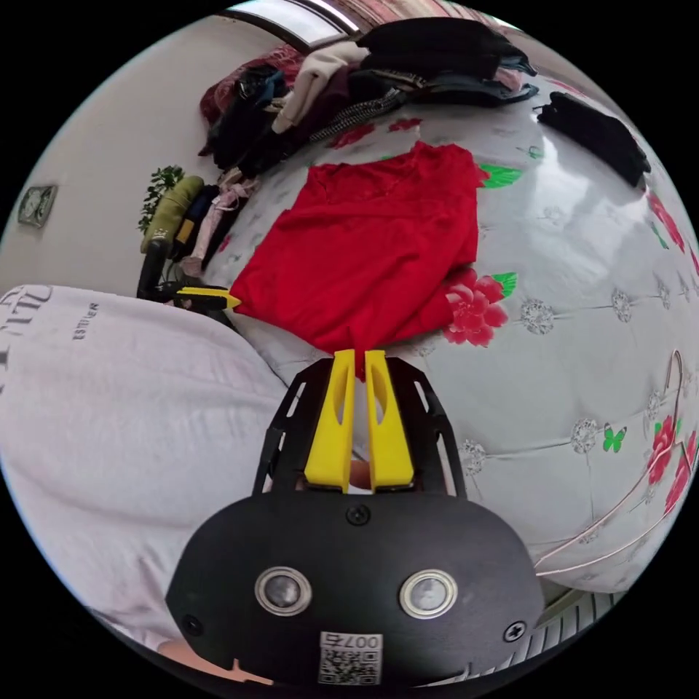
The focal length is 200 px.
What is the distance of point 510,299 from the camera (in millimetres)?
144

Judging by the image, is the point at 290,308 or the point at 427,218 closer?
the point at 427,218

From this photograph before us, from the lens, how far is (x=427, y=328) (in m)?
0.174

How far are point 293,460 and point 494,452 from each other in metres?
0.160

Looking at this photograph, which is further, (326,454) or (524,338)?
(524,338)

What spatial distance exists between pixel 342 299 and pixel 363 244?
0.077 metres

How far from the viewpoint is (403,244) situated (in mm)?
188

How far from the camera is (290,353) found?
0.262 m

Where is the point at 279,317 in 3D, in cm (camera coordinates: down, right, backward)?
(-4.9, -8.9, -24.4)

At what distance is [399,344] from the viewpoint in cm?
19.3

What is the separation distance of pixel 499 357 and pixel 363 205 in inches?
9.64

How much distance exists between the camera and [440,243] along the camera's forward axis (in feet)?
0.549

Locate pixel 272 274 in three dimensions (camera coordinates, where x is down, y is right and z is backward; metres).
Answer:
(-0.121, -0.114, -0.274)

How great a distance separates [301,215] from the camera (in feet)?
0.861

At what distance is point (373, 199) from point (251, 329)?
11.22 inches

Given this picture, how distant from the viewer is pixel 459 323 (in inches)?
6.54

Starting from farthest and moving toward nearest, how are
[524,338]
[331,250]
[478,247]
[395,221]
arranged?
1. [331,250]
2. [395,221]
3. [478,247]
4. [524,338]

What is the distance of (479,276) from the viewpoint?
6.33 inches

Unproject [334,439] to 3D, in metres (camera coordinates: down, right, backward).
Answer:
(0.030, -0.006, -0.070)

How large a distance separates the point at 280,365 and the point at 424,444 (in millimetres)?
238

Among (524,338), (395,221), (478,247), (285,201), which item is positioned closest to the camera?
(524,338)

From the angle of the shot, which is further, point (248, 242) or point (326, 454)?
point (248, 242)

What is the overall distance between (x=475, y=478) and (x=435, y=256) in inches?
7.90
